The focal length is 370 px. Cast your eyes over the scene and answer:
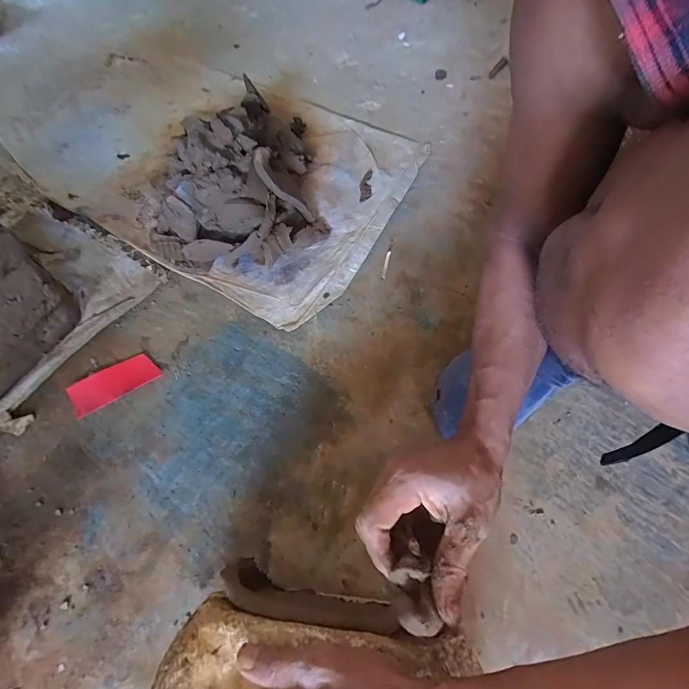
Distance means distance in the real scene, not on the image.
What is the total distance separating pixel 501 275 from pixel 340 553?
13.41 inches

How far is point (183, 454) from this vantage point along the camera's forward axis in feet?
1.485

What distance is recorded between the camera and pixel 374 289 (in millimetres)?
560

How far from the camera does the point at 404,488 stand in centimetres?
27.9

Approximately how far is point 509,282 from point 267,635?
1.174ft

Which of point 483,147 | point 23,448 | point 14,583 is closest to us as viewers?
point 14,583

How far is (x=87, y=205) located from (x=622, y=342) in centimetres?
72.2

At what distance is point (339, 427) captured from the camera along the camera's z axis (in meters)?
0.471

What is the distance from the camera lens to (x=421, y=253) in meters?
0.593

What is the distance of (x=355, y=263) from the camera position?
0.574m

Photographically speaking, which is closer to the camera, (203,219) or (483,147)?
(203,219)

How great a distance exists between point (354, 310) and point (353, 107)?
46.7cm

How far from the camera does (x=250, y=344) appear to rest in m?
0.520

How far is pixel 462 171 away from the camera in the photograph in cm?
66.2

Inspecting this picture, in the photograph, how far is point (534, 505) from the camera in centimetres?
43.6

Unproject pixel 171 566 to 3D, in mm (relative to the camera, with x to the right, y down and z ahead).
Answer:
(-185, 238, 399)

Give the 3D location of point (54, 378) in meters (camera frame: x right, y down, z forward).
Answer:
(-0.377, 0.044, 0.483)

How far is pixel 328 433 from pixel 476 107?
28.29 inches

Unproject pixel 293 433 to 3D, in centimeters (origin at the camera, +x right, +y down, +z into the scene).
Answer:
(-6.4, 11.2, 46.7)

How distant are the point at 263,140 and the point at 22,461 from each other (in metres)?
0.551

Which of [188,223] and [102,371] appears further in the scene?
[188,223]

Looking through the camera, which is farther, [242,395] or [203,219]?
[203,219]

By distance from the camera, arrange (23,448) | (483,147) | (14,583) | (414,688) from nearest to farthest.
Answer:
(414,688) < (14,583) < (23,448) < (483,147)
